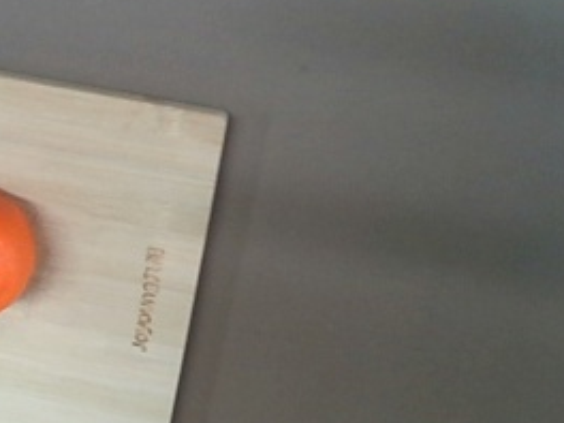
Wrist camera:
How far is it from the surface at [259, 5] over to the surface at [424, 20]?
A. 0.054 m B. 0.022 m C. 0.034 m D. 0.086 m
D
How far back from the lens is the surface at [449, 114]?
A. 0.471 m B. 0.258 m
A
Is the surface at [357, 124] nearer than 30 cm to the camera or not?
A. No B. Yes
A
